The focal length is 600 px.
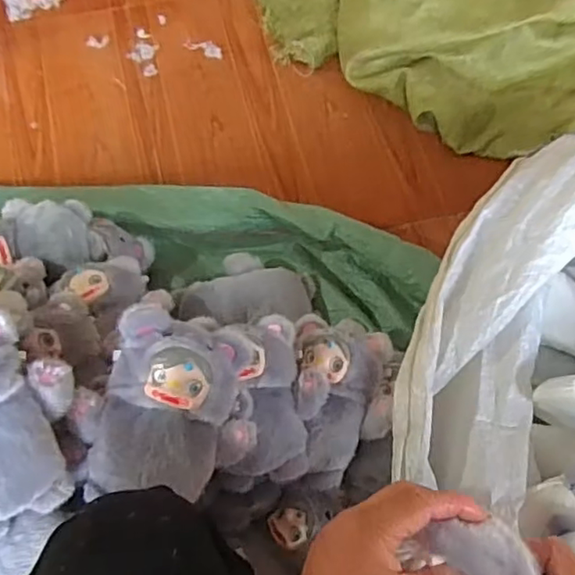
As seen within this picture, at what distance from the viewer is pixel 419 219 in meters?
0.976

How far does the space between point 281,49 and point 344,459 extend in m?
0.786

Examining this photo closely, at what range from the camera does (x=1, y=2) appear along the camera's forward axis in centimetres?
122.0

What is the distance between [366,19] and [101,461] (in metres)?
0.832

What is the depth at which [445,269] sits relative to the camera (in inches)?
28.11

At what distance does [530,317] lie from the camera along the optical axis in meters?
0.703

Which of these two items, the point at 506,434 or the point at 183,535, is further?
the point at 506,434

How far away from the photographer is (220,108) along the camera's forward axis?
3.587 feet

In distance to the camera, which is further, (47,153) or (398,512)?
(47,153)

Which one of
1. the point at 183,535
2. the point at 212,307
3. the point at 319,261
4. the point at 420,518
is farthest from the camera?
the point at 319,261

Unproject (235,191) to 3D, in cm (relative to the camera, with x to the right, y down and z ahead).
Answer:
(-7.5, -14.0, 93.7)

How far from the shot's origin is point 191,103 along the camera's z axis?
1.101m

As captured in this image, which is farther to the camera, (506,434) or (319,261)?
(319,261)

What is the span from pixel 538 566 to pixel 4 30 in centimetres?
124.2

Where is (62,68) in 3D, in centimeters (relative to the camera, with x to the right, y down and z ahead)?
(-38.9, -37.5, 114.9)

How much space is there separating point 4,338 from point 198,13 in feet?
2.832

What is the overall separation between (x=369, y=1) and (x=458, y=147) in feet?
0.888

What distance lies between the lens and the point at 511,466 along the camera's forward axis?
2.073ft

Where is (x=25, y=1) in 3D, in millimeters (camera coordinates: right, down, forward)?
(-474, -511, 1220)

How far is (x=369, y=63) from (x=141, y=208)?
45.6 cm

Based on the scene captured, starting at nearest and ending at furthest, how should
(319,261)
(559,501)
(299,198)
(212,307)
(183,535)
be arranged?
1. (183,535)
2. (559,501)
3. (212,307)
4. (319,261)
5. (299,198)

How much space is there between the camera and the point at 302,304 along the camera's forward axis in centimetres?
86.3

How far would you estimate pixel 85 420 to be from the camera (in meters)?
0.562
